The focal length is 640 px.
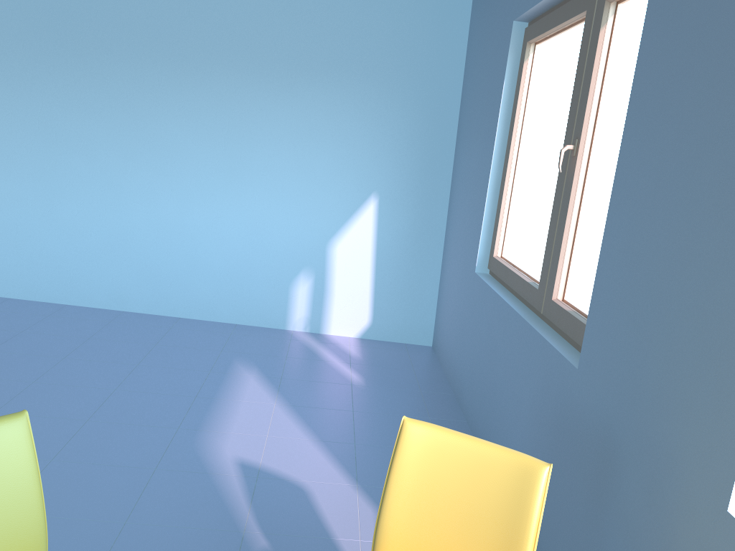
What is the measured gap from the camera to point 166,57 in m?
4.15

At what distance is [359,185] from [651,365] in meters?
2.99

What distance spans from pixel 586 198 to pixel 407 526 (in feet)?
4.53

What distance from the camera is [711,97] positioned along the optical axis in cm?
137

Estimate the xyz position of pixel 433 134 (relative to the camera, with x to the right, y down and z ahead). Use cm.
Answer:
(44, -95, 430)

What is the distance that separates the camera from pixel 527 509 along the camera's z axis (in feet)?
4.29

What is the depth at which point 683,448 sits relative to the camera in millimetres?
1341

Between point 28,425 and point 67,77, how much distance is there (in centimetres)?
350

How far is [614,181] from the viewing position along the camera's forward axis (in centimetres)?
180

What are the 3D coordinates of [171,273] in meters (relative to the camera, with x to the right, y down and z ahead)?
(-1.33, -0.01, 4.31)

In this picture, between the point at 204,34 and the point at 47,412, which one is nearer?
the point at 47,412

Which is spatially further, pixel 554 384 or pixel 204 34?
pixel 204 34

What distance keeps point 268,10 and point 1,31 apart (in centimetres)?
170

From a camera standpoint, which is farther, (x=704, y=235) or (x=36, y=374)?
(x=36, y=374)

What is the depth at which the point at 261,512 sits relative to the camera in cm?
224

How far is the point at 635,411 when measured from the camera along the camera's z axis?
5.10 feet

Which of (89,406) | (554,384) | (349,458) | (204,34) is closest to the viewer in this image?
(554,384)

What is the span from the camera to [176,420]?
9.37 ft

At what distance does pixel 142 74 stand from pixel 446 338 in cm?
260

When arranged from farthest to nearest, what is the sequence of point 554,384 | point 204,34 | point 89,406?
point 204,34 → point 89,406 → point 554,384

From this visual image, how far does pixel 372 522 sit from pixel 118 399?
143 cm

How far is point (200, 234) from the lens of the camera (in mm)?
4262

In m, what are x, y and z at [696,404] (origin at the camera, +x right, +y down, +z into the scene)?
(0.68, 0.27, 1.31)
